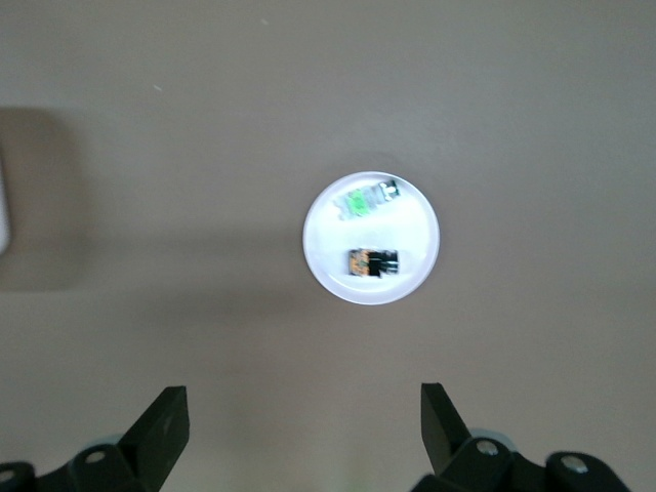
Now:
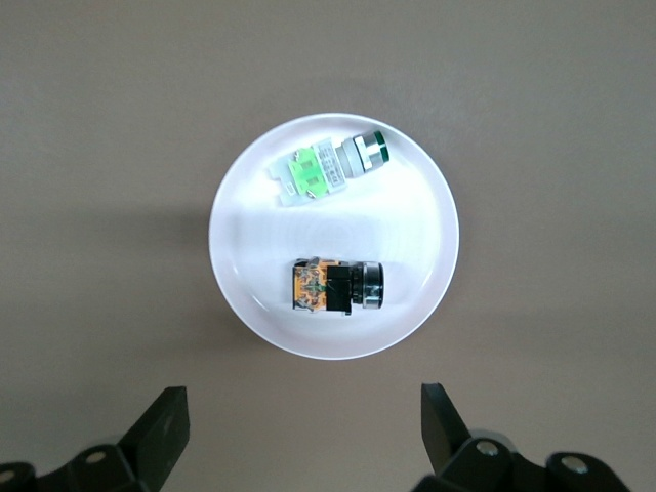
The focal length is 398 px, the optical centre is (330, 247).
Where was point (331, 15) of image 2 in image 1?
[367, 120]
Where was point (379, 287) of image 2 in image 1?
[396, 263]
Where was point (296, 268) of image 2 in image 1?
[351, 253]
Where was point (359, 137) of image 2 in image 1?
[382, 183]
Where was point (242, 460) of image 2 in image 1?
[317, 368]
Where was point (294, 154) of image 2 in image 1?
[349, 193]
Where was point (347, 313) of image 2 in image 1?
[379, 277]
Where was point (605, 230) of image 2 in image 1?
[521, 229]
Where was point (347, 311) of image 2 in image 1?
[379, 276]
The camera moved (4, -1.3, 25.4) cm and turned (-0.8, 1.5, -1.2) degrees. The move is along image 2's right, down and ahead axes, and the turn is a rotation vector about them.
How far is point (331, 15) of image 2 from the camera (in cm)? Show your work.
In image 1: (367, 120)
Lens distortion: small
Without the rotation = (367, 120) rotated by (0.8, -1.5, 1.2) degrees = (359, 115)
Parallax in y = 115 − 15 = 100 px
Pixels from centre = 115 − 247 = -132 px
Depth = (focal length × move down − pixels from centre × move ahead) ÷ parallax = (398 × (-1.3) − (-132) × 25.4) ÷ 100 = (-517.4 − (-3352.8)) ÷ 100 = 2835.4 ÷ 100 = 28.4 cm
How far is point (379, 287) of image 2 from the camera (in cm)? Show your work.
In image 1: (396, 263)
Lens distortion: small
Without the rotation = (396, 263) rotated by (0.8, -1.5, 1.2) degrees = (385, 259)
Parallax in y = 259 − 287 = -28 px
Pixels from centre = 259 − 247 = 12 px
Depth = (focal length × move down − pixels from centre × move ahead) ÷ parallax = (398 × (-1.3) − 12 × 25.4) ÷ (-28) = (-517.4 − 304.8) ÷ (-28) = -822.2 ÷ (-28) = 29.4 cm
